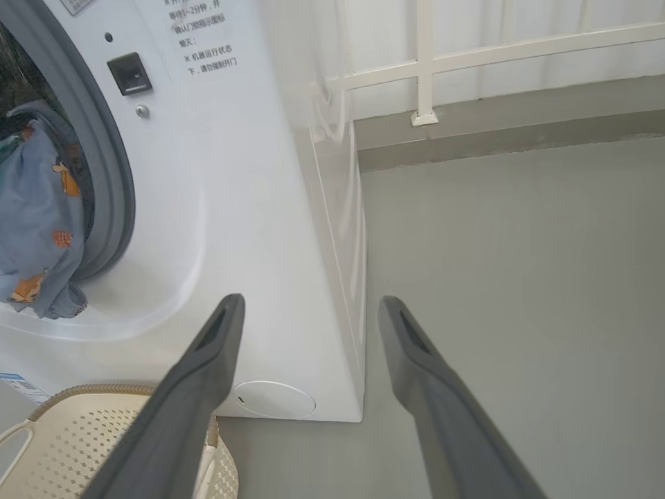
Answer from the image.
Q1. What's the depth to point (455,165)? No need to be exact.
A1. ~91 cm

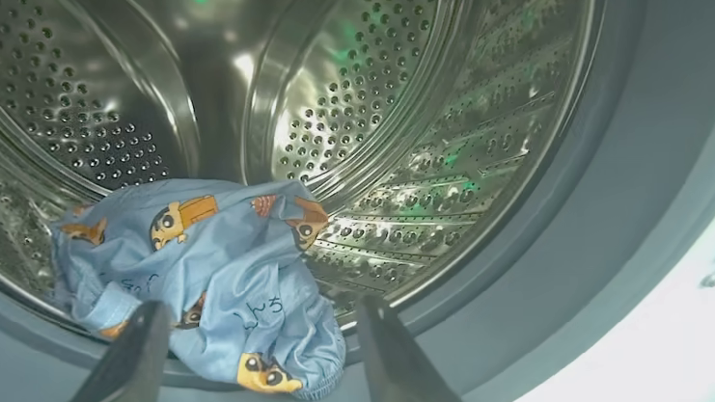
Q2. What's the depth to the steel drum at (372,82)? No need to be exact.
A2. ~45 cm

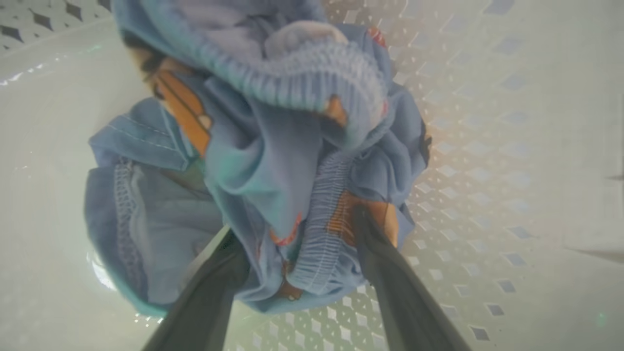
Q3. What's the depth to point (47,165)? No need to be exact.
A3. ~11 cm

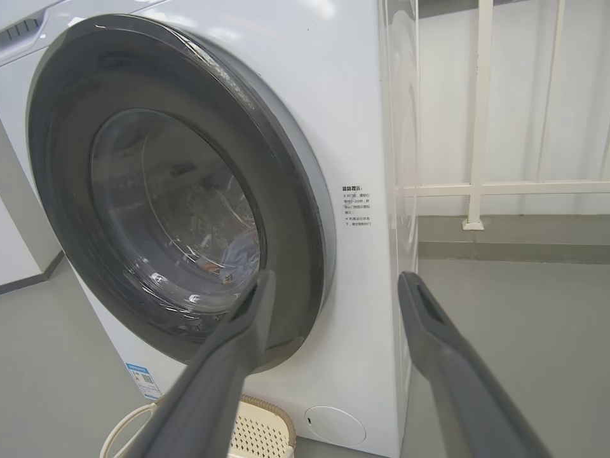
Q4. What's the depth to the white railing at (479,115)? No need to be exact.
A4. ~87 cm

